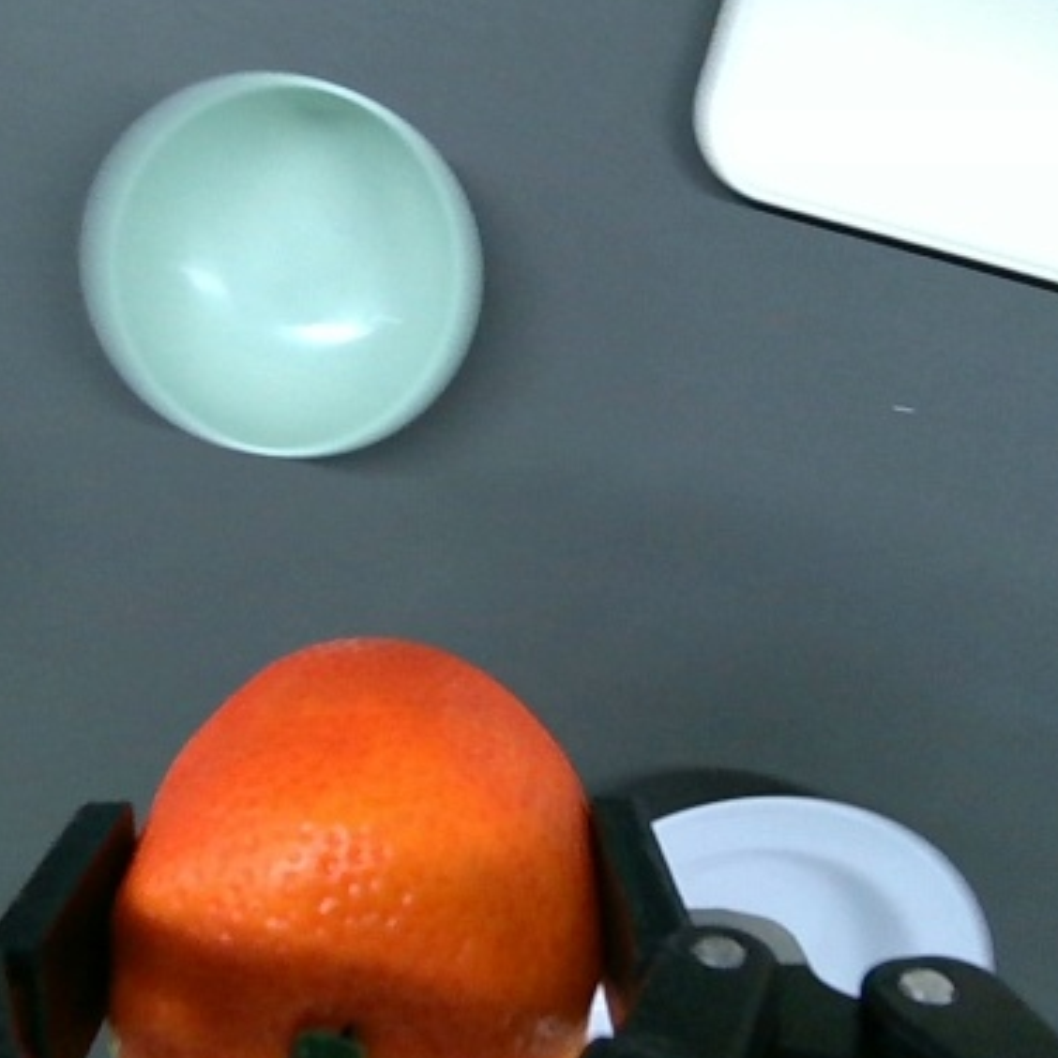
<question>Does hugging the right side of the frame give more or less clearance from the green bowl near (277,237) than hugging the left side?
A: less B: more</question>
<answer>B</answer>
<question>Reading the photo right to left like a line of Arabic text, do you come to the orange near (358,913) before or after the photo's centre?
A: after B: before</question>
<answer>A</answer>
